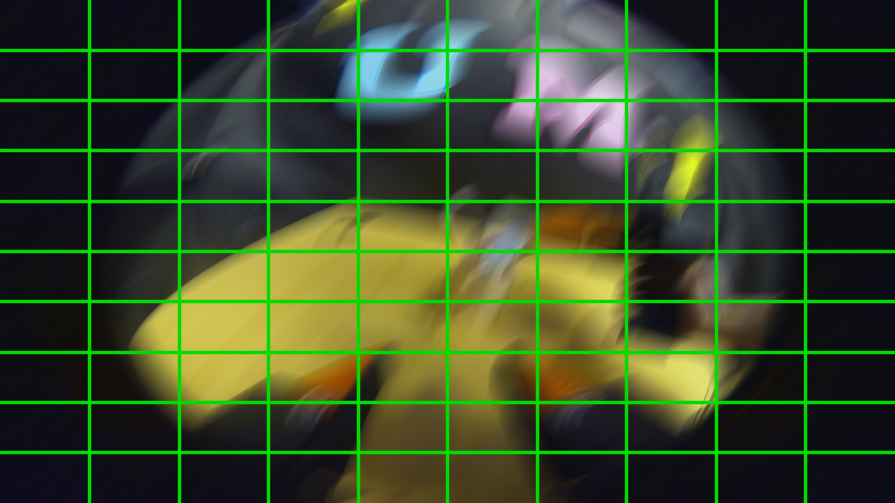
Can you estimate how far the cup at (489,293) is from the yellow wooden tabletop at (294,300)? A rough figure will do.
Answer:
26 cm
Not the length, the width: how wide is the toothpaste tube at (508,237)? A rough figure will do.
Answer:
5 cm
